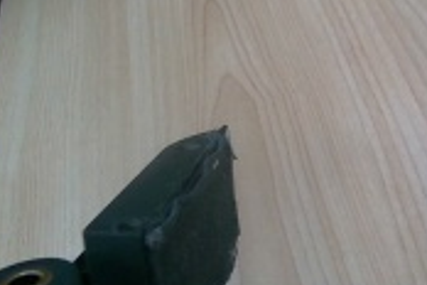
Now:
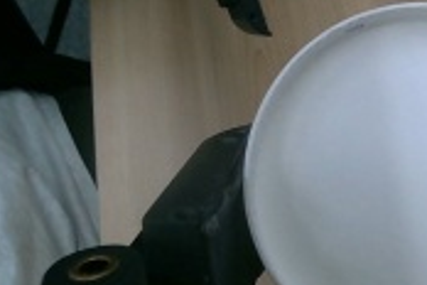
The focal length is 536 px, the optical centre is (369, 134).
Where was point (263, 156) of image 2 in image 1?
moved
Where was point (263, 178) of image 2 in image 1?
moved
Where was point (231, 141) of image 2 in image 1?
on the gripper
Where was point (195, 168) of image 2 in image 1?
on the gripper
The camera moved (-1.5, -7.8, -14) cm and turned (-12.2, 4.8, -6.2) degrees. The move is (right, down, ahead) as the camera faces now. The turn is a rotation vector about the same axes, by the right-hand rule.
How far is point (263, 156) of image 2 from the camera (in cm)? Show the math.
Same point in image 1: it moved, so can't triangulate
Estimated depth ≈ 7.7 cm
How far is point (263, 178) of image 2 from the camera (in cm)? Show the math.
Same point in image 1: it moved, so can't triangulate
Estimated depth ≈ 7.7 cm
